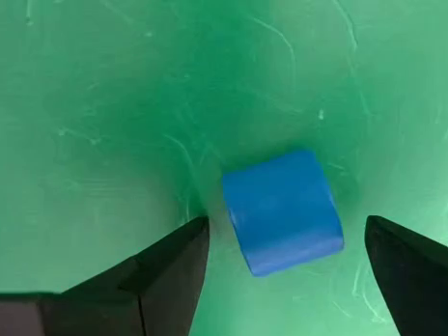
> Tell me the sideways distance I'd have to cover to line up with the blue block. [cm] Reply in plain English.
Should be 0.4 cm left.
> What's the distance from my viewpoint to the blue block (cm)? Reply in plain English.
Roughly 9.0 cm.
